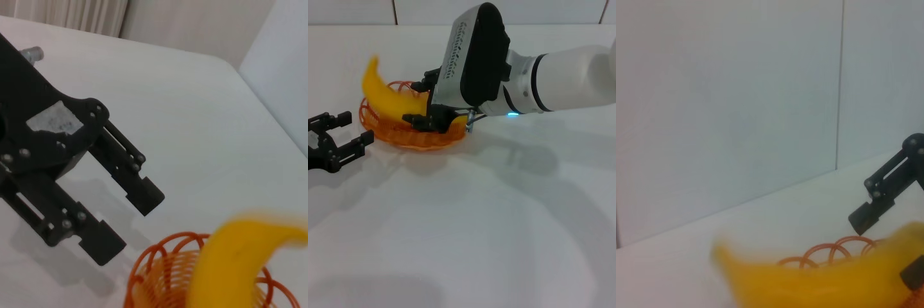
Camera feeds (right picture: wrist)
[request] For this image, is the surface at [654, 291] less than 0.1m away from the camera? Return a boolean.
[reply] false
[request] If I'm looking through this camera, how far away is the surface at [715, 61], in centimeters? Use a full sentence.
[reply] In this image, the depth of the surface at [715, 61] is roughly 45.9cm.
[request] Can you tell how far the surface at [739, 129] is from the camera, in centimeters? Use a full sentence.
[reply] The surface at [739, 129] has a depth from the camera of 50.8cm.
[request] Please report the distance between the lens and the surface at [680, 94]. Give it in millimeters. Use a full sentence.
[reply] From where the picture was taken, the surface at [680, 94] is about 435mm away.
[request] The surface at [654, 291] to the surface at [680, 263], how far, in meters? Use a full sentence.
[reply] A straight line from the surface at [654, 291] to the surface at [680, 263] would be 0.048m long.
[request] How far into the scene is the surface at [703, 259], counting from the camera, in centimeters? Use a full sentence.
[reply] Along the camera's viewing axis, the surface at [703, 259] is 40.8cm out.
